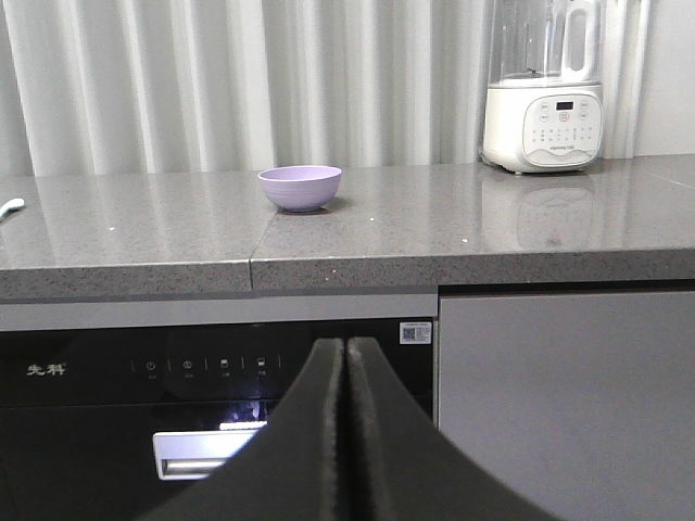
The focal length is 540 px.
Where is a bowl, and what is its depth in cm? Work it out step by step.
Pixel: (300, 189)
Edge pixels: (263, 188), (337, 188)
Size in the image = 337 − 263 = 74 px
True size ≈ 11.3 cm
Depth = focal length × true size ÷ size in the image = 540 × 11.3 ÷ 74 = 82.5 cm
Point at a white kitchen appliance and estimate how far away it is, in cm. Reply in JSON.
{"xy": [544, 109], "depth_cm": 98.4}
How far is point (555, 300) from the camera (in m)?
0.65
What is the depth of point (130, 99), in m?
1.25
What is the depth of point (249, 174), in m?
1.19
